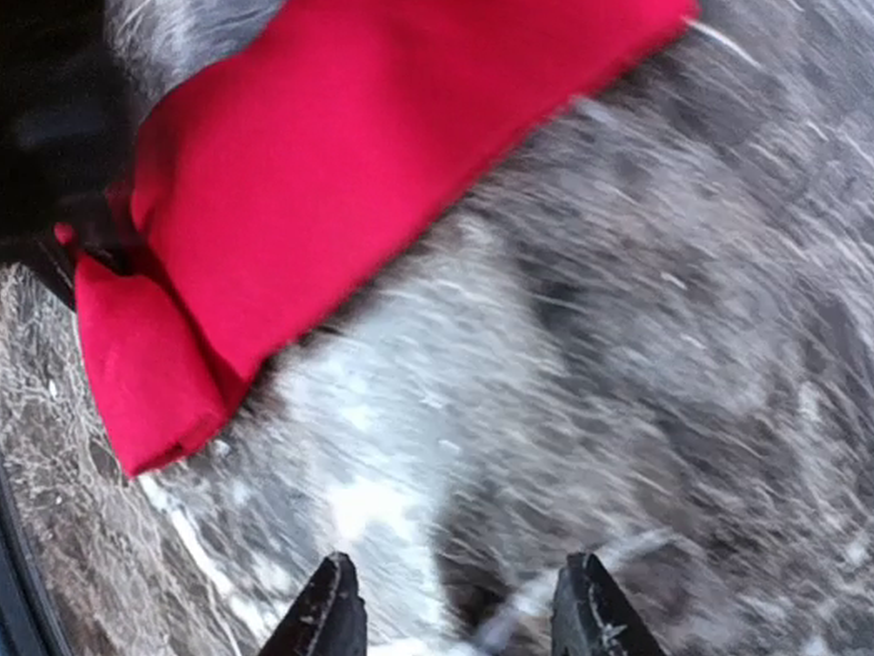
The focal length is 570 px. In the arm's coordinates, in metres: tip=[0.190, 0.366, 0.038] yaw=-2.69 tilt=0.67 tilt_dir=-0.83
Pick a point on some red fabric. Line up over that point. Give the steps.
Red fabric: at (314, 149)
Where the gripper would land: (496, 542)
Offset right in the picture: about -0.036 m
Offset up in the picture: about 0.080 m
Picture right, in the arm's axes = (cos(yaw), sin(yaw)) = (cos(-2.69), sin(-2.69)) = (-0.900, -0.436)
Picture up, in the arm's axes = (-sin(yaw), cos(yaw)) = (0.436, -0.900)
Move = offset right * picture right + offset up * picture up = -0.036 * (-0.900, -0.436) + 0.080 * (0.436, -0.900) = (0.067, -0.056) m
Target = tip + move = (0.190, 0.366) + (0.067, -0.056) = (0.257, 0.310) m
Distance to move = sqrt(0.067^2 + (-0.056)^2) = 0.087 m
Lined up already (within 0.02 m)? 0.087 >= 0.02, so no
